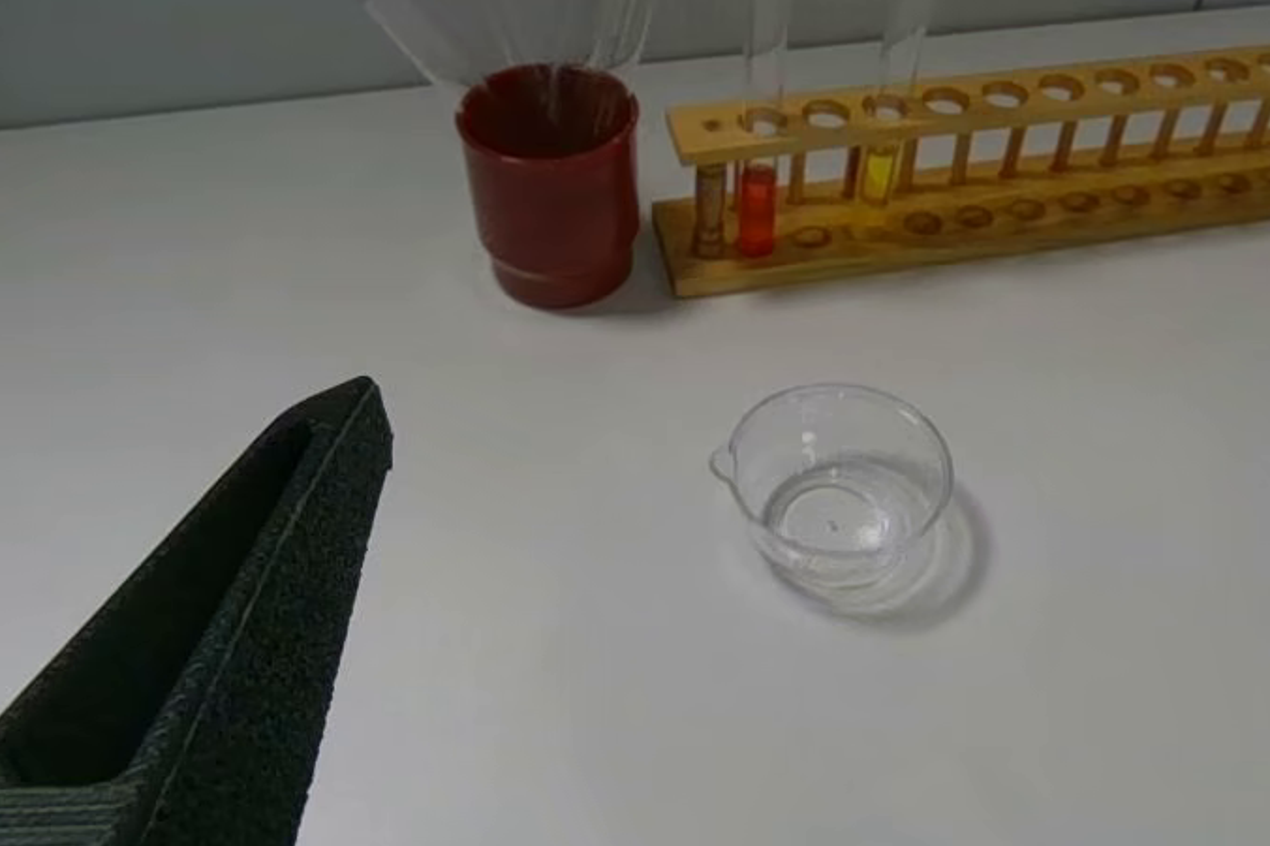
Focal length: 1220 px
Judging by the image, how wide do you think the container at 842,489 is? 107 mm
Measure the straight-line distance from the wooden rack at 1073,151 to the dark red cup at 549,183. 292 mm
